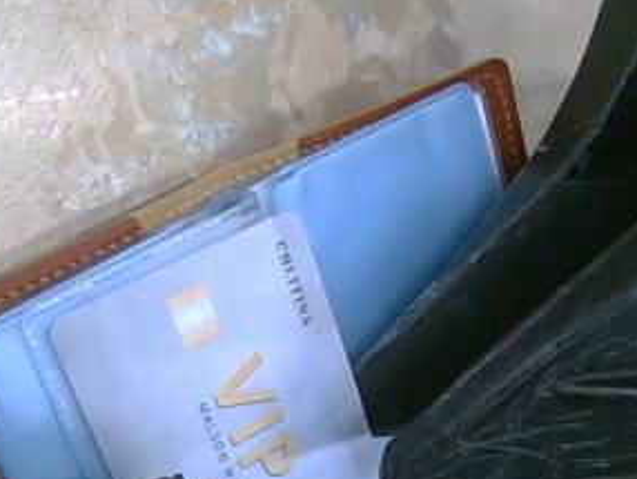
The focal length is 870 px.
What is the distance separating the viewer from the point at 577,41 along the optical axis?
0.912ft

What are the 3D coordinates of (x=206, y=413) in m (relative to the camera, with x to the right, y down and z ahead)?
(-0.021, 0.032, 0.158)

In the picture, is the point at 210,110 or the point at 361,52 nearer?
the point at 210,110

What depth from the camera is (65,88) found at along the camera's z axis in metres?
0.164

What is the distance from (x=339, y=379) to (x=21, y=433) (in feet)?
0.218

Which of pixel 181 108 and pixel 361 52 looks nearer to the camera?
pixel 181 108

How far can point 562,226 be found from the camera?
186mm

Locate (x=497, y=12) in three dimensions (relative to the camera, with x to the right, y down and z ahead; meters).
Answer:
(0.048, -0.061, 0.252)

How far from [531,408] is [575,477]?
0.018 meters

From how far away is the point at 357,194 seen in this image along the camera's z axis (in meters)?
0.188

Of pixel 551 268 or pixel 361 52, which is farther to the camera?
pixel 361 52

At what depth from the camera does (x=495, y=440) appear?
0.507 feet

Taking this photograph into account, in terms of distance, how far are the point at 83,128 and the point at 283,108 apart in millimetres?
50

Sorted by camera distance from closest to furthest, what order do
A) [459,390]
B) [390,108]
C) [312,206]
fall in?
[459,390] → [312,206] → [390,108]

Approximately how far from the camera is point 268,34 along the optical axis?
0.198 meters

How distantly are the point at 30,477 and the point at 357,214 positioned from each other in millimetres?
87

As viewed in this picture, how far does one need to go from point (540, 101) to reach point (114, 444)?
0.559ft

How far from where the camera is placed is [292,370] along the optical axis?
0.559 feet

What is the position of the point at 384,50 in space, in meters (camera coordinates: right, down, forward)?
(0.015, -0.045, 0.222)

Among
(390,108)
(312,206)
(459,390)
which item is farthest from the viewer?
(390,108)

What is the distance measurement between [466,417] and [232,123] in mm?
81

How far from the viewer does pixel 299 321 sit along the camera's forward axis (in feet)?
0.562

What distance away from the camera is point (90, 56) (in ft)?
0.551
